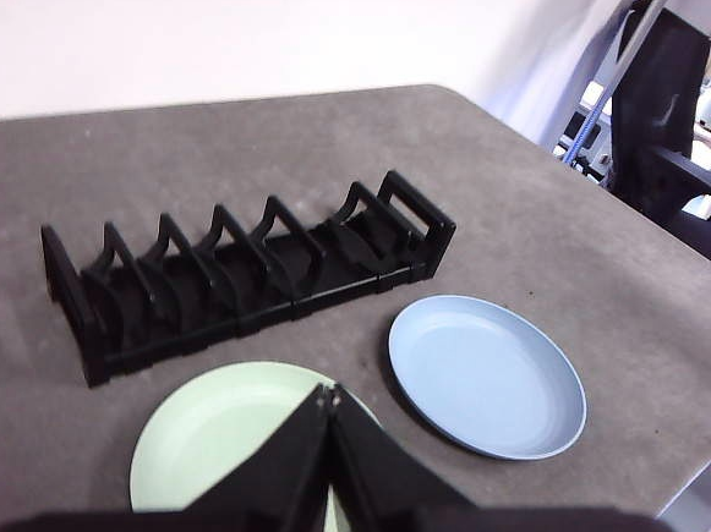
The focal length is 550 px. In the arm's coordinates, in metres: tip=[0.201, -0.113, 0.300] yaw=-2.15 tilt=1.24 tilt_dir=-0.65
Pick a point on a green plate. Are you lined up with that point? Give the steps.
Green plate: at (191, 438)
Where the gripper would land if it went straight down: below the image
Error right in the image ≈ -0.053 m
Error up in the image ≈ 0.178 m
Image right, in the arm's axes = (cos(yaw), sin(yaw)) = (cos(-2.15), sin(-2.15)) = (-0.547, -0.837)
Image up, in the arm's axes = (-sin(yaw), cos(yaw)) = (0.837, -0.547)
Move = error right × image right + error up × image up = -0.053 × (-0.547, -0.837) + 0.178 × (0.837, -0.547) = (0.178, -0.053) m
Target = tip + move = (0.201, -0.113) + (0.178, -0.053) = (0.379, -0.166) m
Distance to move = √(0.178² + (-0.053)²) = 0.186 m
Lined up (within 0.02 m)? 0.186 ≥ 0.02, so no
